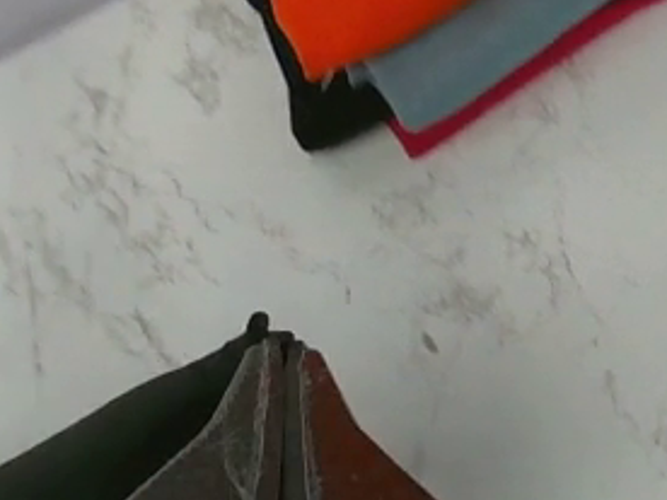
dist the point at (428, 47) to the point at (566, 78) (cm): 9.5
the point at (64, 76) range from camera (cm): 67.9
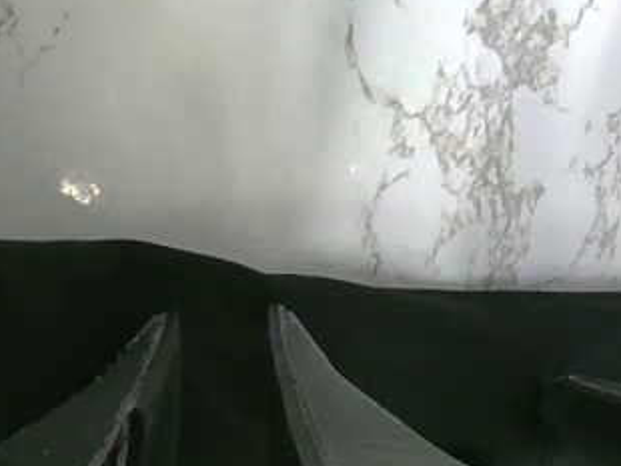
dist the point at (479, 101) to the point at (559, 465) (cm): 9.7
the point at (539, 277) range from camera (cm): 21.5
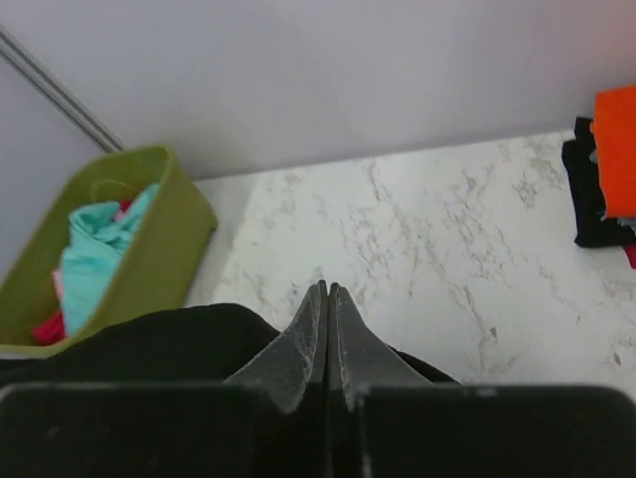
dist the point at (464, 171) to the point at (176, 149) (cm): 56.3
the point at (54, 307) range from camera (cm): 86.3
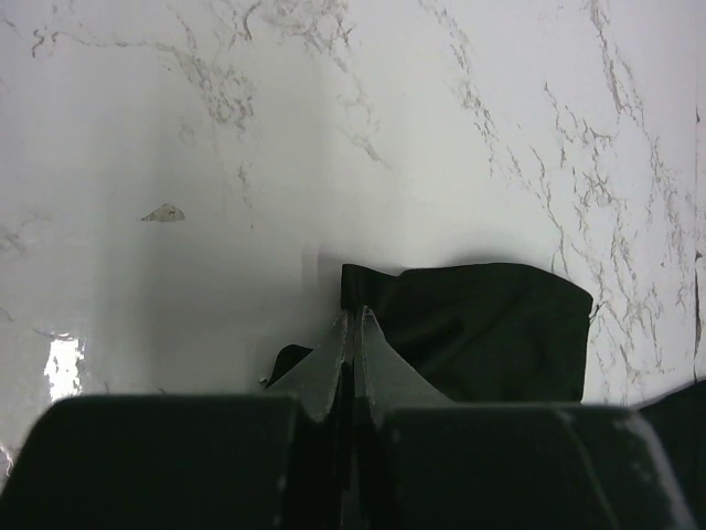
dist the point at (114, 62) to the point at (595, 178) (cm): 21.3
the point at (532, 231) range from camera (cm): 19.8
